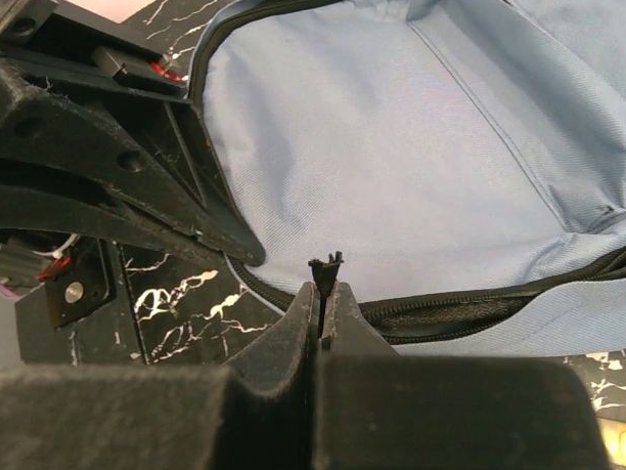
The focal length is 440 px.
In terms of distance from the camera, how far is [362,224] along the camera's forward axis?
25.1 centimetres

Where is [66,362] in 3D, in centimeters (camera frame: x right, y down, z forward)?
(-22.5, 11.8, 42.4)

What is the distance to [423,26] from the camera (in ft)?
0.97

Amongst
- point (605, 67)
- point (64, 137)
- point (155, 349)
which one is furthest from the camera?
point (155, 349)

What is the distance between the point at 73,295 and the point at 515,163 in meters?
0.41

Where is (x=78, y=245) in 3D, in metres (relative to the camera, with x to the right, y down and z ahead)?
(-0.232, 0.010, 0.461)

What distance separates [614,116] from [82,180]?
234 millimetres

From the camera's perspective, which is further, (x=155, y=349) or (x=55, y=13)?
(x=155, y=349)

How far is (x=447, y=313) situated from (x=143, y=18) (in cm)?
54.9

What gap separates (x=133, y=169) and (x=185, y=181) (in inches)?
1.39

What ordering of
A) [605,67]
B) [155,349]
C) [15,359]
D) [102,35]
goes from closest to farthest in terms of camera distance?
[102,35] < [605,67] < [155,349] < [15,359]

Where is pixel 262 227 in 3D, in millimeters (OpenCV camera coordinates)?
(-26, -4, 242)

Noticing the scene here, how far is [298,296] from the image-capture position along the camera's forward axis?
0.408 feet

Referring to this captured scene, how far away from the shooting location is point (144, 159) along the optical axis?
15.6cm

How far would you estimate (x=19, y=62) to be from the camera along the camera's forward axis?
125 millimetres

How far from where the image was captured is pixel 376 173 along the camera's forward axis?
265 millimetres

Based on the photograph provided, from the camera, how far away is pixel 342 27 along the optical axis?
30.9cm

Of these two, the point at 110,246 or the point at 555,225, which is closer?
the point at 555,225

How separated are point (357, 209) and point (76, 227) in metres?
0.14

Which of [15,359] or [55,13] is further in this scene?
[15,359]

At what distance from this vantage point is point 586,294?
18.6 cm

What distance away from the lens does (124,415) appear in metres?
0.03
